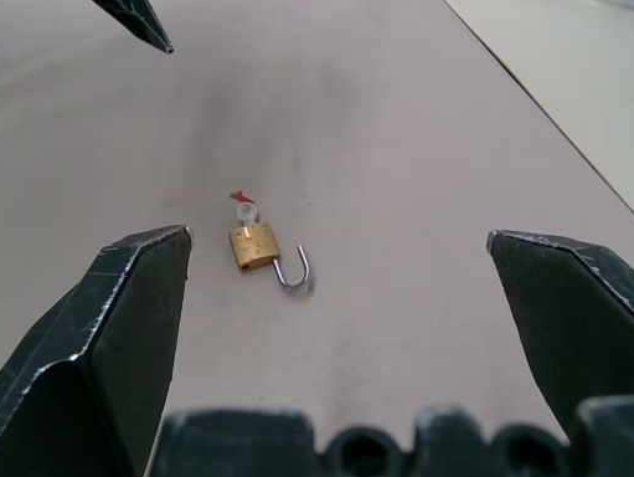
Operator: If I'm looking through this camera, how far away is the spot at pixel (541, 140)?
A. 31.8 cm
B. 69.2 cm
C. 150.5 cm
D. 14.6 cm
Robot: A. 31.8 cm
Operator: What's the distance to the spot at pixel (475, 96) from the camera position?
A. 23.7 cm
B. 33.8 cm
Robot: B. 33.8 cm
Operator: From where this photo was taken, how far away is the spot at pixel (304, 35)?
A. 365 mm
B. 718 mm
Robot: A. 365 mm
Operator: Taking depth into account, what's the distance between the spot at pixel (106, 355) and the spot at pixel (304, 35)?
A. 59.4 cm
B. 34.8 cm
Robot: B. 34.8 cm
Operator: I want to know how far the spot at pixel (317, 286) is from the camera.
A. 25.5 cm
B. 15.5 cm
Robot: A. 25.5 cm
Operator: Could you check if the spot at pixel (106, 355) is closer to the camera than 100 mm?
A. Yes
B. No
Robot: A. Yes
